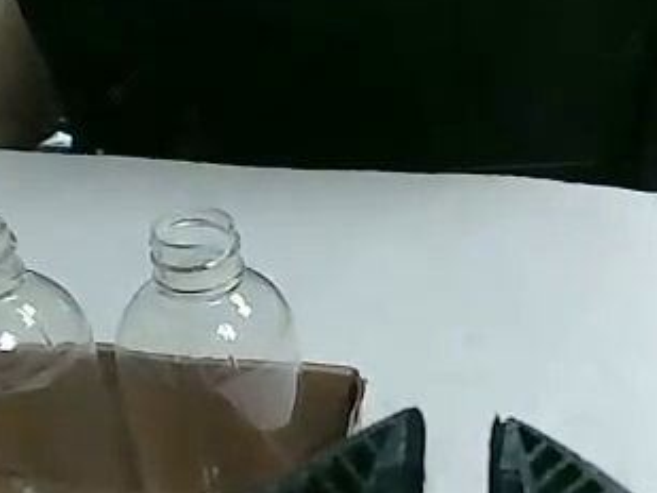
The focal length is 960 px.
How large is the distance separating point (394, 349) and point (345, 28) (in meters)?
0.320

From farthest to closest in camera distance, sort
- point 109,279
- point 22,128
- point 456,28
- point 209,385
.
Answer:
point 22,128 > point 456,28 > point 109,279 > point 209,385

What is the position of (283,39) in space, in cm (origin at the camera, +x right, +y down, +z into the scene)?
(-2.8, -13.6, 65.2)

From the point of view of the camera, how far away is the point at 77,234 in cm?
44.4

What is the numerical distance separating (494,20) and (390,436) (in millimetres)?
504

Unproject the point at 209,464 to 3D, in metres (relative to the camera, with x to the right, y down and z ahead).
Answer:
(-0.029, 0.053, 0.238)

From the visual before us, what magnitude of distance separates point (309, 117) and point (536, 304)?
0.345 meters

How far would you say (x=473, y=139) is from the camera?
0.675 metres

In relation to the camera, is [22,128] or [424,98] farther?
[22,128]

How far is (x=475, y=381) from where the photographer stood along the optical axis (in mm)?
347

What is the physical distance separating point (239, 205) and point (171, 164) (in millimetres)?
55

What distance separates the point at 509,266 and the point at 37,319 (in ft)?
0.782

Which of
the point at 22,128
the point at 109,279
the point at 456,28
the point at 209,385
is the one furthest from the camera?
the point at 22,128

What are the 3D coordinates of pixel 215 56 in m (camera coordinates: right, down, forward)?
(-0.074, -0.128, 0.676)

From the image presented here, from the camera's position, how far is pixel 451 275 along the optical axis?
1.339 ft

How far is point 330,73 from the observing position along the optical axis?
662 mm

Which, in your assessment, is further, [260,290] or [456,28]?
[456,28]

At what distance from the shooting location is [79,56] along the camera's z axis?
28.62 inches

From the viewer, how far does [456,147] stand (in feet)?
2.249

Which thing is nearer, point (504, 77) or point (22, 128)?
point (504, 77)

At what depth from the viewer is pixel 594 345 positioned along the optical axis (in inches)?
14.26

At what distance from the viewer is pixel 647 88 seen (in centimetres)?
60.9

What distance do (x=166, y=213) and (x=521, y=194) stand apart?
0.554 ft
